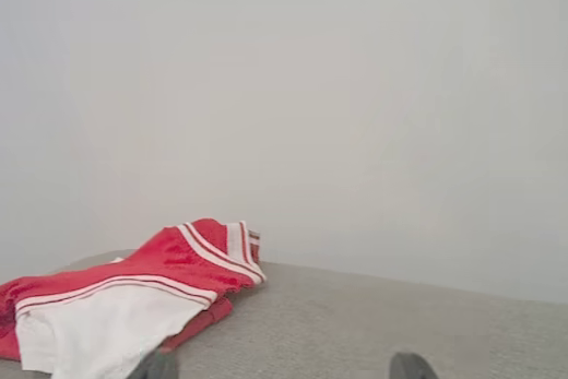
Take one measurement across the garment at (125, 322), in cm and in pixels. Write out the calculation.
Physical size ≈ 20.5 cm
Opposite edges: (17, 360), (265, 274)
Apparent size = sqrt((265 - 17)^2 + (360 - 274)^2) = 262 px
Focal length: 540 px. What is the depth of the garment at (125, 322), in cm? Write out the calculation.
Distance from the camera = focal length * physical size / apparent size = 540 * 20.5 / 262 = 42.3 cm
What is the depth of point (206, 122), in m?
0.645
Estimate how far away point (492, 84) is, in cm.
51.3
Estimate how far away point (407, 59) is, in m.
0.543
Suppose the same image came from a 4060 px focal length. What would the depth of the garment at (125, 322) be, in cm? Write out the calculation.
Distance from the camera = focal length * physical size / apparent size = 4060 * 20.5 / 262 = 317.7 cm
